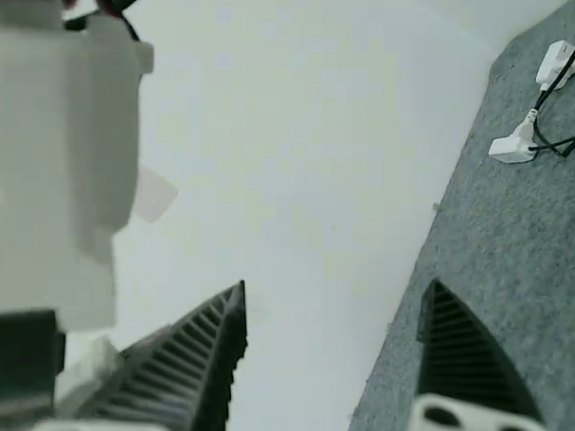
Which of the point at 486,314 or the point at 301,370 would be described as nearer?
the point at 486,314

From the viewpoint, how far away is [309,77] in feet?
2.049

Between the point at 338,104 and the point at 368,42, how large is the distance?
4.47 inches

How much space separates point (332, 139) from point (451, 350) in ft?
1.763

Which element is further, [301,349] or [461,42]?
[461,42]

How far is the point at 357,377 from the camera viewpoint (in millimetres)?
545

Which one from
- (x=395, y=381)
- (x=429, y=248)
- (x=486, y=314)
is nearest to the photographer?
(x=486, y=314)

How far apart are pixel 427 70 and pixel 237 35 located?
292 mm

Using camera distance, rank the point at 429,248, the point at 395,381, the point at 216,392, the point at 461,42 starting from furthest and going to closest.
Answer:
the point at 461,42 → the point at 429,248 → the point at 395,381 → the point at 216,392

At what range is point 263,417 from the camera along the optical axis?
51.3cm

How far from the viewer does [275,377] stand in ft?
1.727

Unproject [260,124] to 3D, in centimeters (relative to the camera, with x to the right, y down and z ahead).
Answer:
(-3.7, -12.7, 60.0)

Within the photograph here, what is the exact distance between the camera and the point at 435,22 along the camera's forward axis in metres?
0.677

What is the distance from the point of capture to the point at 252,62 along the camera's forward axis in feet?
2.017

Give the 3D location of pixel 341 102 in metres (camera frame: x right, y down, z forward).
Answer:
(0.079, -0.165, 0.626)

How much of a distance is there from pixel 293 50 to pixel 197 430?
616 millimetres

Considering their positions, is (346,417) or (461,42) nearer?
(346,417)

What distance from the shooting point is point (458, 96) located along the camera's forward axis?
66.4 cm

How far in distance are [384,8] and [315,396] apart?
56.8cm

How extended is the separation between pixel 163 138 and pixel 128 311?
227 millimetres

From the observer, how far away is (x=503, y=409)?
7.8cm

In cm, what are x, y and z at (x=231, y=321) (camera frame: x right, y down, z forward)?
(-1.4, 2.7, 10.9)

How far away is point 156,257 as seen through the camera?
1.770 ft
